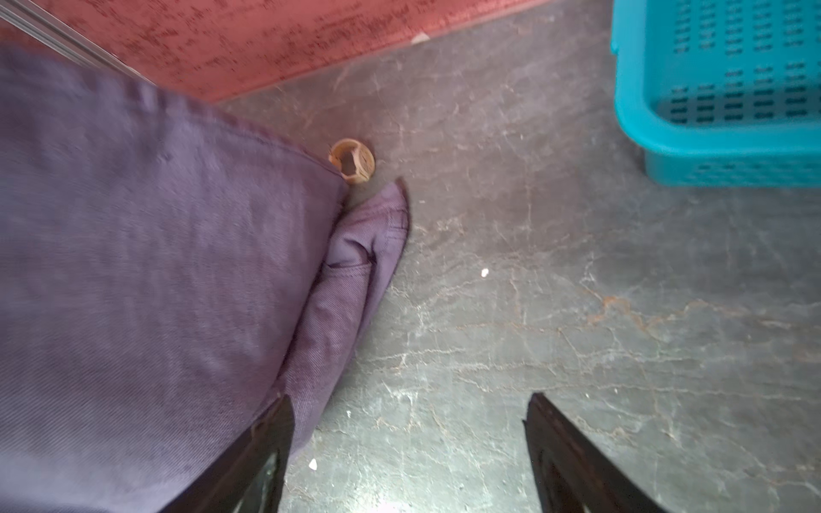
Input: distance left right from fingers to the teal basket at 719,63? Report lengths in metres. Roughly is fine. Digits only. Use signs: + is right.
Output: 0.24
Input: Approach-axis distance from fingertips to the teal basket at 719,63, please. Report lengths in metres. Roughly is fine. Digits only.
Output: 0.19
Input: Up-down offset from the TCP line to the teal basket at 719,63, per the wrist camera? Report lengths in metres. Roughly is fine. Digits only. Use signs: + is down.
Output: -0.11
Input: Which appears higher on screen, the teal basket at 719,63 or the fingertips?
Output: the teal basket at 719,63
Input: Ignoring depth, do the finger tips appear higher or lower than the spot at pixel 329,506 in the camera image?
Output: higher
